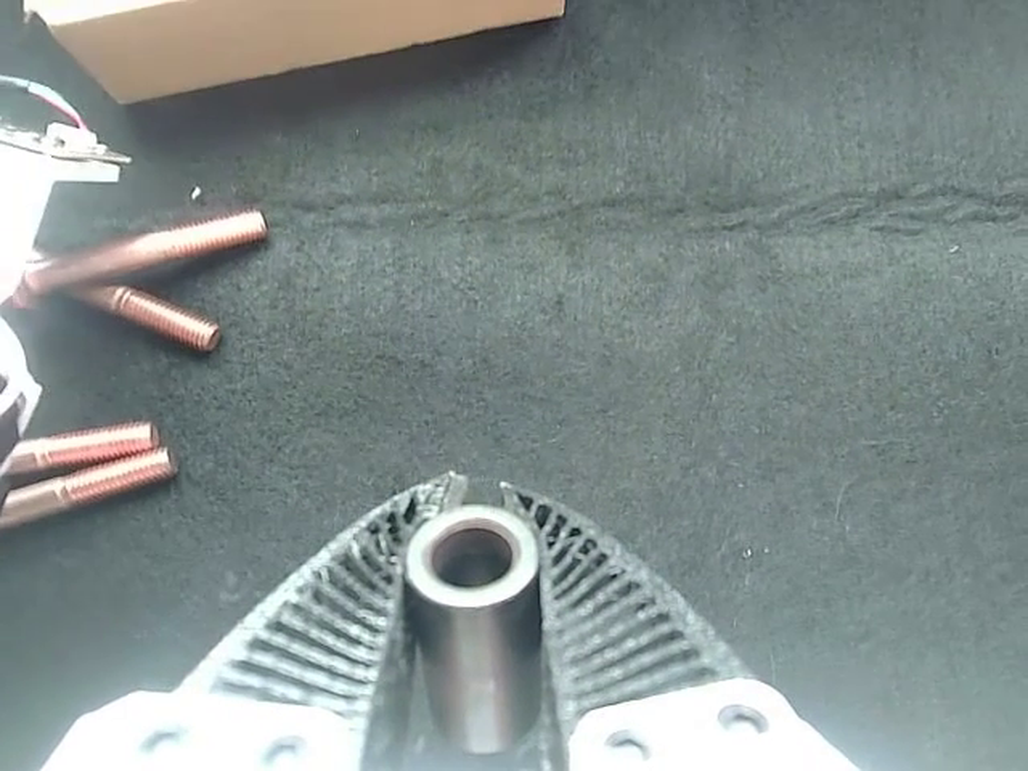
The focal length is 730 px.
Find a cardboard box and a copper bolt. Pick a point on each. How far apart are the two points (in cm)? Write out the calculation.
Cardboard box: at (148, 48), depth ~ 21.9 cm
Copper bolt: at (155, 314), depth ~ 22.3 cm
Offset across the image ~ 7.9 cm
Depth offset = 22.3 - 21.9 = 0.4 cm
Total distance = sqrt(offset across the image**2 + depth offset**2) = sqrt(7.9**2 + 0.4**2) = 7.9 cm
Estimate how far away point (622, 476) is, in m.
0.221
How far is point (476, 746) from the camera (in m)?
0.113
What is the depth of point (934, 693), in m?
0.209
